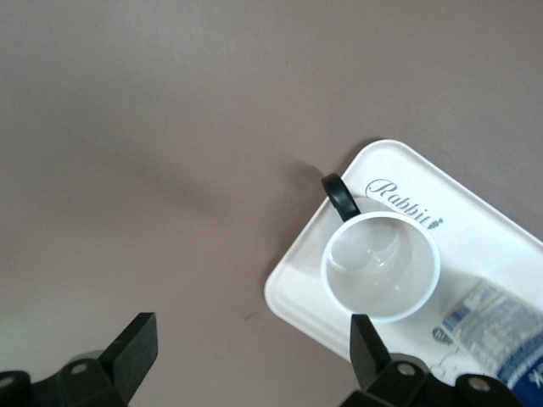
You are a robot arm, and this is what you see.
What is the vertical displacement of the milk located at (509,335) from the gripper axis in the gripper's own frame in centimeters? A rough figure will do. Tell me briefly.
Target offset 6 cm down.
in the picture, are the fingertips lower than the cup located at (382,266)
Yes.
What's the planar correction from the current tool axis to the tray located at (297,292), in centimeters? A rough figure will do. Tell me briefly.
It's 4 cm right and 5 cm down.
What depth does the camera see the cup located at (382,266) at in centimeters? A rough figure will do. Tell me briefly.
35 cm or so.
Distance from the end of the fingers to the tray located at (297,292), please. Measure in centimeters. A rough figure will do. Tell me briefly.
The gap is 20 cm.
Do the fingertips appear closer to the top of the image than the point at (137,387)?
Yes.
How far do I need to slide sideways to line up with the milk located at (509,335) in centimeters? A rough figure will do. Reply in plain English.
21 cm right to line up with the milk located at (509,335).
